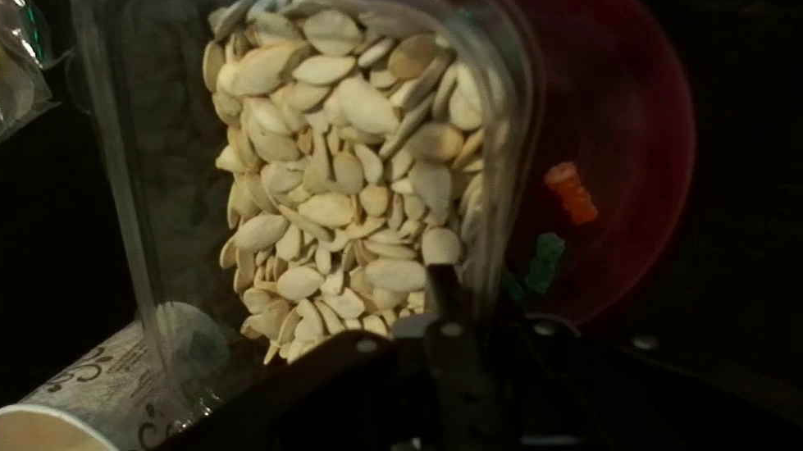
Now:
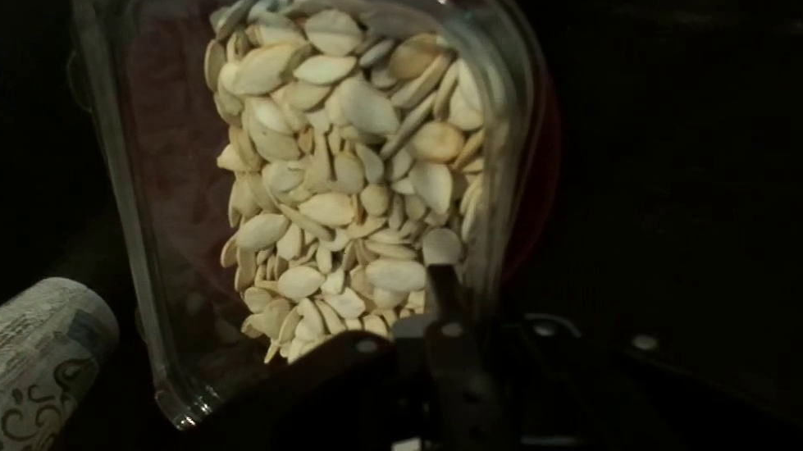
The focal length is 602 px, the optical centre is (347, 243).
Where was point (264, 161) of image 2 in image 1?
moved
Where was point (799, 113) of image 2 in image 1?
out of view
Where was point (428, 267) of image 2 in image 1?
moved
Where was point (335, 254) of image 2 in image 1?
moved
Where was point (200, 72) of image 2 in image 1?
moved
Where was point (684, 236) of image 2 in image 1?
out of view
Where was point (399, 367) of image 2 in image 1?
on the gripper
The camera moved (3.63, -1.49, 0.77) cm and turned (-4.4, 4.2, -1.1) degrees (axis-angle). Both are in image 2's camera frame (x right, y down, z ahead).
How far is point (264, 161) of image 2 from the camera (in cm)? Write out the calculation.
In image 1: it moved, so can't triangulate
Depth by eye ≈ 19.2 cm
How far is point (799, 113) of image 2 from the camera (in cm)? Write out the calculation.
In image 1: out of view, so can't triangulate
Depth by eye ≈ 22.2 cm
